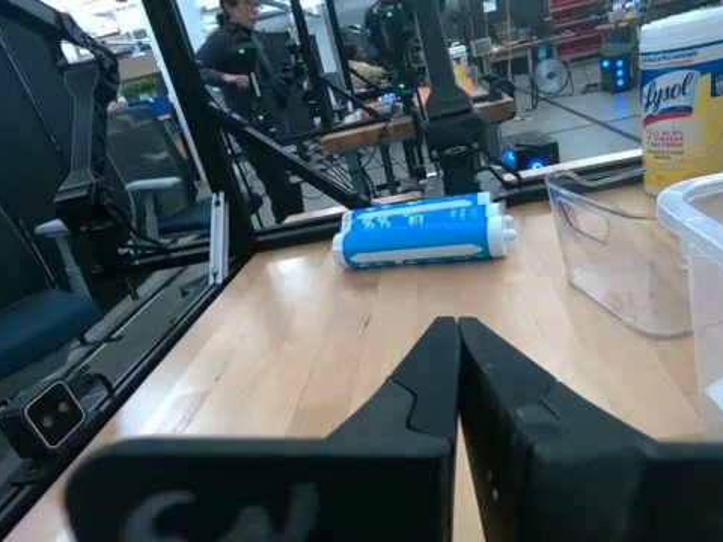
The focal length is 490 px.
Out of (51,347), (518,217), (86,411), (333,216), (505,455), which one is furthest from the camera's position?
(51,347)

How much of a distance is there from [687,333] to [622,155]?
0.50m

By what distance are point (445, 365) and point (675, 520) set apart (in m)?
0.05

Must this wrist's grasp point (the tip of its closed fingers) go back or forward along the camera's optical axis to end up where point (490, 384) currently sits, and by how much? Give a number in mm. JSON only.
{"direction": "back", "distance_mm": 32}

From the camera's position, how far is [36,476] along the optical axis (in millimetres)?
400

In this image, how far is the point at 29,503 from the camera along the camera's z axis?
15.10 inches

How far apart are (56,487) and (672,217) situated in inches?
18.22

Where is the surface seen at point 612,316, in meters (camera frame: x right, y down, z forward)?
(0.217, 0.040, 0.407)

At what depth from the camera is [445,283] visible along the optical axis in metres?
0.55

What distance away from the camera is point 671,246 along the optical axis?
0.33 m

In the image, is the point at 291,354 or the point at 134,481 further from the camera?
the point at 291,354

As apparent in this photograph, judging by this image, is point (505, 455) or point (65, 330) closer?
point (505, 455)

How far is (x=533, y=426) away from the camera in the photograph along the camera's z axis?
0.202 feet

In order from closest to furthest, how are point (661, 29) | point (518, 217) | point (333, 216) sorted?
point (661, 29)
point (518, 217)
point (333, 216)

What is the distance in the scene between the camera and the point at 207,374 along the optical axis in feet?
1.63

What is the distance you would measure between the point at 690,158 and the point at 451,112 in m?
0.31

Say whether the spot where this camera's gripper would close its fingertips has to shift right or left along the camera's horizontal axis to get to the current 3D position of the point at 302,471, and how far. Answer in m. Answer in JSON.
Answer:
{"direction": "left", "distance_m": 0.024}

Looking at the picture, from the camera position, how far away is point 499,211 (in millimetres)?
593

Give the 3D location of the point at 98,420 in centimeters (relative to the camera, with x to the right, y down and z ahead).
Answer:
(-23.6, 13.5, 46.2)

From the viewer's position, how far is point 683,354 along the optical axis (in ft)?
1.11

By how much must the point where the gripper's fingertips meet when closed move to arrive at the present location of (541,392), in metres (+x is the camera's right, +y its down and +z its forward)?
(0.007, 0.000, -0.038)

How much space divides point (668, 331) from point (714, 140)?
12.75 inches

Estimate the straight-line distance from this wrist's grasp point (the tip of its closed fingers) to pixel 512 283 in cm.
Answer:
42.1

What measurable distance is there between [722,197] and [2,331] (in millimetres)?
2014

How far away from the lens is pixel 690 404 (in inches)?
11.71

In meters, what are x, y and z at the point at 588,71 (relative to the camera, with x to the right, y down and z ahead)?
(2.125, -1.871, 4.408)
